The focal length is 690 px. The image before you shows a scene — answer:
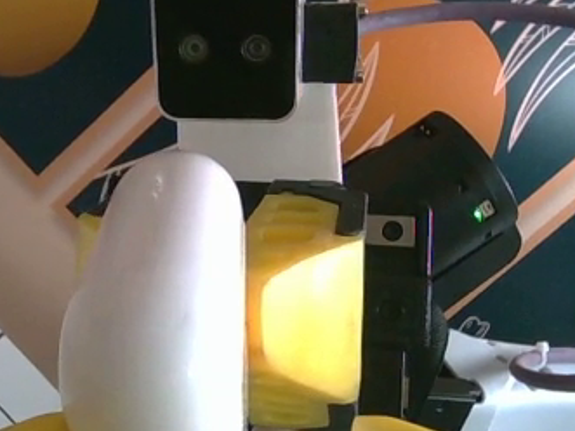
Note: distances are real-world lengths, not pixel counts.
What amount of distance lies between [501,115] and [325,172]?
0.527 m

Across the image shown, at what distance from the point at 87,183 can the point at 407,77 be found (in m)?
0.336

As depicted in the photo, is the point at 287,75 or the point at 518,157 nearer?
the point at 287,75

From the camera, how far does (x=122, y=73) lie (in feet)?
2.210

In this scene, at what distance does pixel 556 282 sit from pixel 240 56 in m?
0.617

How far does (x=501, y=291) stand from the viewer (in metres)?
0.729

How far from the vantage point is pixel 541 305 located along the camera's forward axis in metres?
0.734

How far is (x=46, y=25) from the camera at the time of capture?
66.0 centimetres

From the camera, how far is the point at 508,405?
0.328 metres

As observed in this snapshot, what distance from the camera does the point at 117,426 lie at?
0.073 m

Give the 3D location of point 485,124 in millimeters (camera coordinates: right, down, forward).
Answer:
(193, -90, 699)

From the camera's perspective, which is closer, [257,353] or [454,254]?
[257,353]

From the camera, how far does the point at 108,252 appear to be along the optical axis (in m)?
0.086

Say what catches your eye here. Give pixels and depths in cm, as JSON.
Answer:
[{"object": "charging case", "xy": [160, 353], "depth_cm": 7.5}]

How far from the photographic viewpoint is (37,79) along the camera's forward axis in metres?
0.667

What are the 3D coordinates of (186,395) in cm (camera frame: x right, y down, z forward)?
(-1.1, 2.0, 7.6)

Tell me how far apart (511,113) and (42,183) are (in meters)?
0.475

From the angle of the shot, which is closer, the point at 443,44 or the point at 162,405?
the point at 162,405
